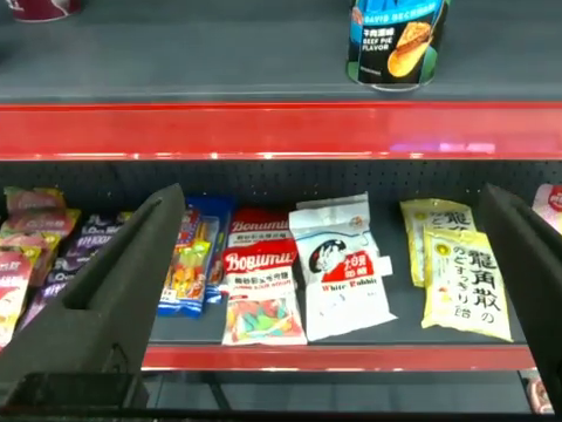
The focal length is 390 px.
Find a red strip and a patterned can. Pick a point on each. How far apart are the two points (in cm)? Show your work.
Red strip: pixel (301, 129), depth ≈ 27.1 cm
Patterned can: pixel (397, 42), depth ≈ 24.9 cm
Offset in the image plane ≈ 8.1 cm
Depth offset = 27.1 - 24.9 = 2.2 cm
Distance = √(offset in the image plane² + depth offset²) = √(8.1² + 2.2²) = 8.4 cm
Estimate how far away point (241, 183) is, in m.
0.732
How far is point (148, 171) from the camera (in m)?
0.721
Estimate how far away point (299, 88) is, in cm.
27.5
